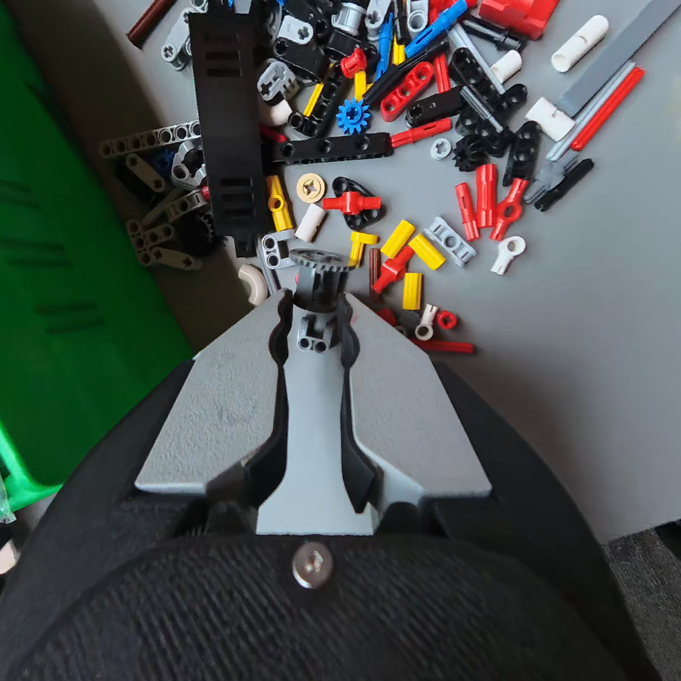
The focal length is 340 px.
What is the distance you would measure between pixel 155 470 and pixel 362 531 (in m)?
0.151

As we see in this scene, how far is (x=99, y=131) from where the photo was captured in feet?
0.517

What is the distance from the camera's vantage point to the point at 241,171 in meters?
0.138

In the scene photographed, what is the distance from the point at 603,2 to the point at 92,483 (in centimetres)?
22.0

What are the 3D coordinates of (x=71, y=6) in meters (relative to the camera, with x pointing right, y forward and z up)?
(-0.129, 0.146, 0.160)

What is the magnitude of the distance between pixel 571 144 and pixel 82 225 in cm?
19.9

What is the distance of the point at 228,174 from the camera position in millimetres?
137

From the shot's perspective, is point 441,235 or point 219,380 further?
point 441,235

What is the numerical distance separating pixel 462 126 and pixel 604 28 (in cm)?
5.5

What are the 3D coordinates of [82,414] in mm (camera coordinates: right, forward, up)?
(-76, 96, -21)

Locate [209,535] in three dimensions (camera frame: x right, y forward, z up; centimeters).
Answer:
(-2.1, 5.4, -3.1)

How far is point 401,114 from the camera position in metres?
0.142

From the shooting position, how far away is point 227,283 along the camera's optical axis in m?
0.167

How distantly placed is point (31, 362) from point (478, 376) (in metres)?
0.166

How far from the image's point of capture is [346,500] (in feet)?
0.605

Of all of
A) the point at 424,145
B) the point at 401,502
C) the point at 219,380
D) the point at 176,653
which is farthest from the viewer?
the point at 424,145

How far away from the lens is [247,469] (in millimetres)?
67

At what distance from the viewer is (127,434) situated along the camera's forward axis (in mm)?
71

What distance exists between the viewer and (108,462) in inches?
2.59

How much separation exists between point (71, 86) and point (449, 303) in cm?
21.3

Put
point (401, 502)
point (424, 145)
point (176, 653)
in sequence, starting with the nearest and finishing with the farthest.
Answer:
point (176, 653), point (401, 502), point (424, 145)

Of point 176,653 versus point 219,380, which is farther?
point 219,380

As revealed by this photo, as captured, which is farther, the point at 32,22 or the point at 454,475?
the point at 32,22
